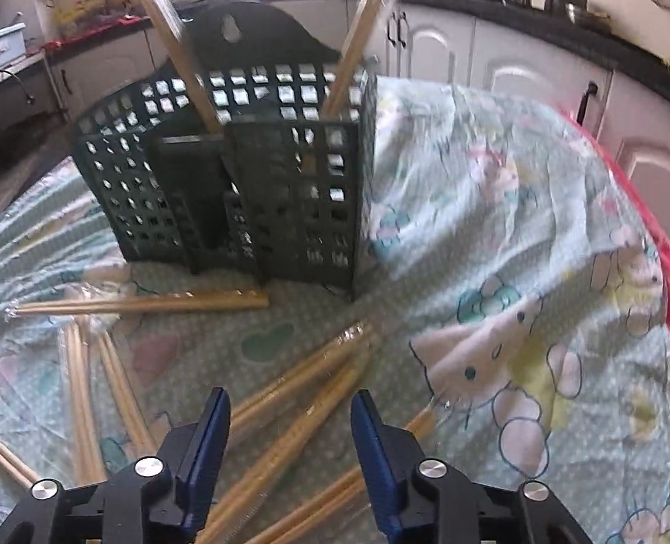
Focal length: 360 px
Question: If I drew a straight line from the spot at pixel (360, 539) to the spot at pixel (322, 138), how long would it be? Give it in cm.
Answer: 16.8

Question: Depth check: which is nearer the camera, the spot at pixel (195, 144) or the spot at pixel (360, 539)?
Answer: spot at pixel (360, 539)

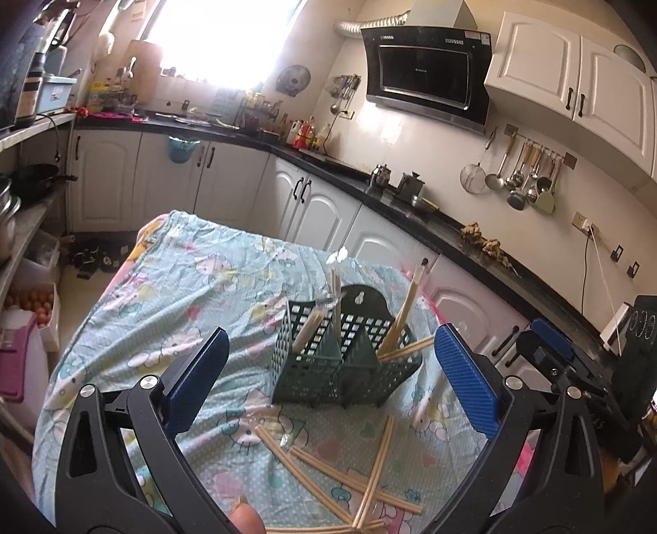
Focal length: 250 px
Question: If I drew a straight line from the spot at pixel (268, 53) to the spot at pixel (364, 258), how long would it be? Give it in cm.
Answer: 183.6

Question: Depth check: which is nearer the camera, the spot at pixel (210, 159) or the spot at pixel (356, 86)?
Answer: spot at pixel (210, 159)

